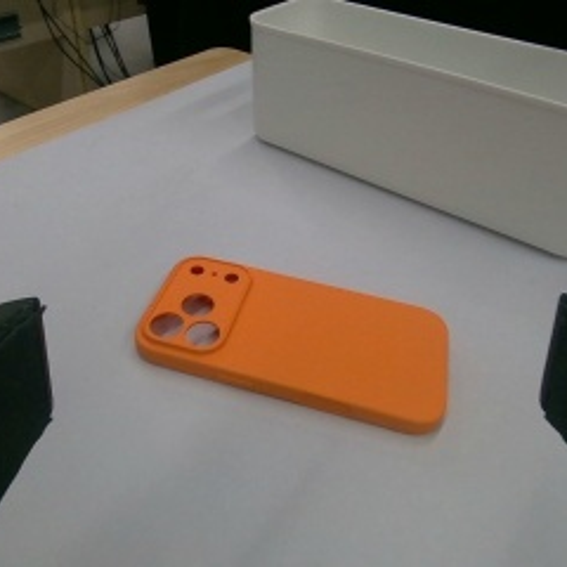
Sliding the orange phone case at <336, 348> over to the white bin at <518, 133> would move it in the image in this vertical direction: up.
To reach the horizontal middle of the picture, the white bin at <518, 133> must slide left.
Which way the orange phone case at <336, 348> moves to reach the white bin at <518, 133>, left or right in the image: right.
